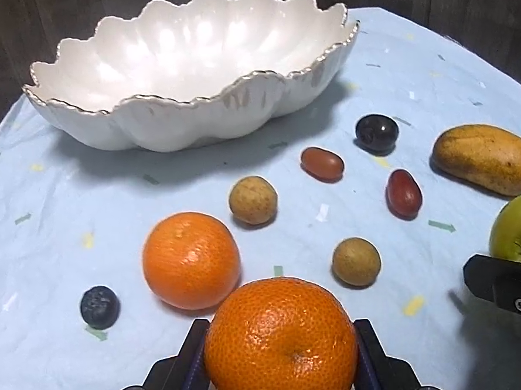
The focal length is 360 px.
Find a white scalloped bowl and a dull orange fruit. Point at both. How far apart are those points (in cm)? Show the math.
White scalloped bowl: at (175, 77), depth ≈ 32.2 cm
Dull orange fruit: at (279, 349), depth ≈ 9.1 cm
Difference in the image plane ≈ 21.4 cm
Depth difference = 32.2 - 9.1 = 23.1 cm
Total distance = √(difference in the image plane² + depth difference²) = √(21.4² + 23.1²) = 31.5 cm
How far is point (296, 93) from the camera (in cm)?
21.3
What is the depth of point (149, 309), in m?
0.164
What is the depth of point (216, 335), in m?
0.098
